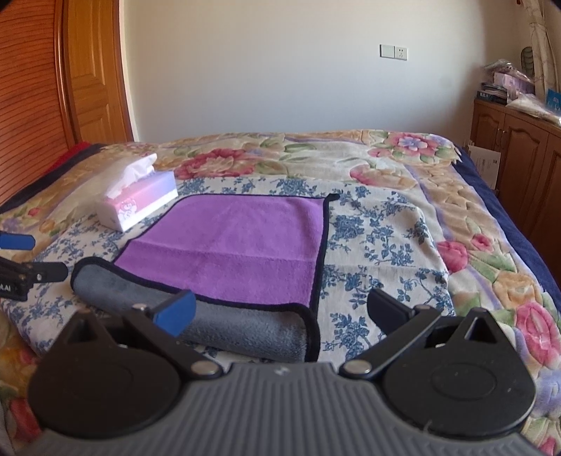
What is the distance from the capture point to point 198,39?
1.319 meters

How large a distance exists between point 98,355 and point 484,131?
5.863 ft

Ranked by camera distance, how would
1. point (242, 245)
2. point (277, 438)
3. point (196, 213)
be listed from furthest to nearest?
point (196, 213) > point (242, 245) > point (277, 438)

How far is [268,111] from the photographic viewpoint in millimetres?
1557

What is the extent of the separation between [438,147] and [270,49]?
3.880 ft

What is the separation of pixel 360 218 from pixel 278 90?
138.1cm

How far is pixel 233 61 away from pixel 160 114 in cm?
70.0

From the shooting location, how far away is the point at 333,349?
8.17 inches

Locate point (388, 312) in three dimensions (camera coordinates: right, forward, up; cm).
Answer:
(4.7, 10.4, -3.6)

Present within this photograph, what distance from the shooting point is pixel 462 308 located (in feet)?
0.822

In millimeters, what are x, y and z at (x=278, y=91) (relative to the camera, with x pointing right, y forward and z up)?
(-22, 1472, 869)

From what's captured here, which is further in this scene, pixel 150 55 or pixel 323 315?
pixel 150 55

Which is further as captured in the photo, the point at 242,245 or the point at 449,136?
the point at 449,136

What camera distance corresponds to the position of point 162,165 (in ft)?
2.548

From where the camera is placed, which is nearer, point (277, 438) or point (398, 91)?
point (277, 438)

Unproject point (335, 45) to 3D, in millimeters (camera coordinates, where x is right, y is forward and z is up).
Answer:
(313, 1241, 1098)

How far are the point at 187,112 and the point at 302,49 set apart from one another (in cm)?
91.2

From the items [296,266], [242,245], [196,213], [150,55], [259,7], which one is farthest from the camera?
[150,55]

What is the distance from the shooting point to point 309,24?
3.896ft

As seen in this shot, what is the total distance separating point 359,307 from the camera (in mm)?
249

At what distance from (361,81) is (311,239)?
1.420 metres

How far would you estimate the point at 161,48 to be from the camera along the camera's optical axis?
4.499 ft

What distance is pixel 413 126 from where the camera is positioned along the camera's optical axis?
1.409 meters
